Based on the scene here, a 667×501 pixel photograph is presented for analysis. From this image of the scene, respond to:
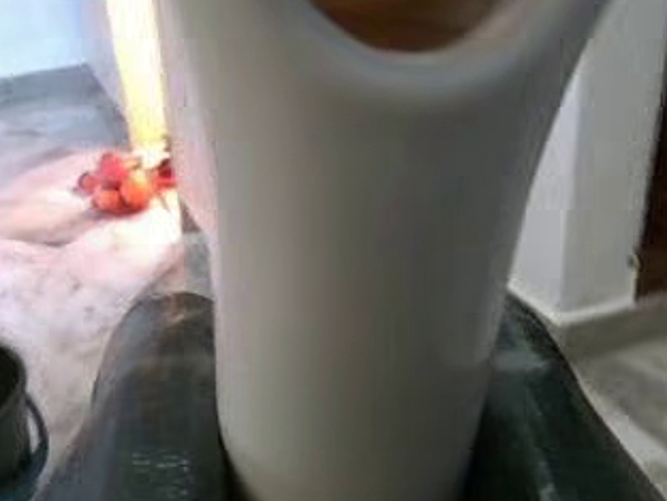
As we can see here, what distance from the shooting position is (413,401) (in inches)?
2.34

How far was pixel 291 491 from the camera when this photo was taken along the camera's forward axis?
0.205ft

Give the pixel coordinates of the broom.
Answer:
[351, 191]

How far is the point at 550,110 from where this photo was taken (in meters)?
0.069

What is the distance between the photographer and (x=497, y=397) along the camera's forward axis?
0.238 feet

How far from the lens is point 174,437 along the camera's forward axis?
0.062 metres

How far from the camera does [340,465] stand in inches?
2.39
